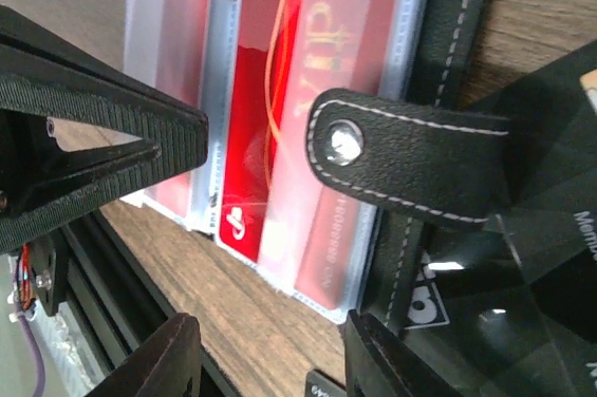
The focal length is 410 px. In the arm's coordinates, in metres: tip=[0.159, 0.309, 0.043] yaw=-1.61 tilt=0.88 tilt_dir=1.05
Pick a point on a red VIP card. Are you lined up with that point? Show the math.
Red VIP card: at (186, 3)
Going straight down, the gripper lands at: (328, 314)
Offset right in the image ≈ -0.057 m
Offset up in the image ≈ 0.093 m
Image right, in the arm's axes = (cos(yaw), sin(yaw)) = (cos(-1.61), sin(-1.61)) = (-0.039, -0.999)
Image up, in the arm's axes = (-sin(yaw), cos(yaw)) = (0.999, -0.039)
Move = offset right * image right + offset up * image up = -0.057 * (-0.039, -0.999) + 0.093 * (0.999, -0.039) = (0.095, 0.053) m
Target = tip + move = (0.159, 0.309) + (0.095, 0.053) = (0.254, 0.362) m
Length of the move = sqrt(0.095^2 + 0.053^2) = 0.109 m
Lined up (within 0.02 m)? 0.109 >= 0.02, so no
